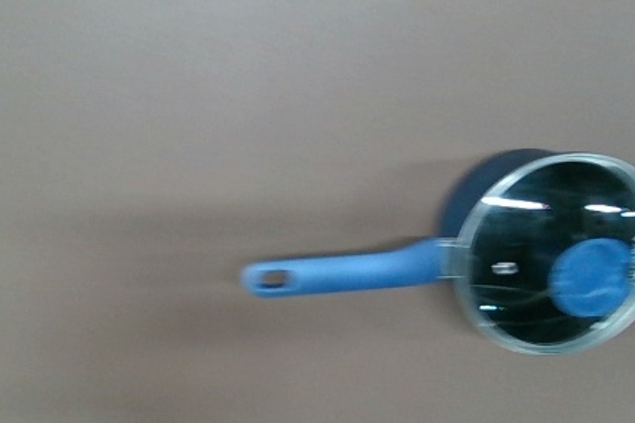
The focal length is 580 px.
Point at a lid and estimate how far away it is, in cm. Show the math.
Pixel: (563, 244)
Opposite edges: (558, 155), (558, 352)
Apparent span = 352 - 155 = 197 px
Real span: about 16.8 cm
Depth = focal length * real span / apparent span = 580 * 16.8 / 197 = 49.5 cm
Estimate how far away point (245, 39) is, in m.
0.493
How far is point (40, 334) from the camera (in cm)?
55.8
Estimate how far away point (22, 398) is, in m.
0.575
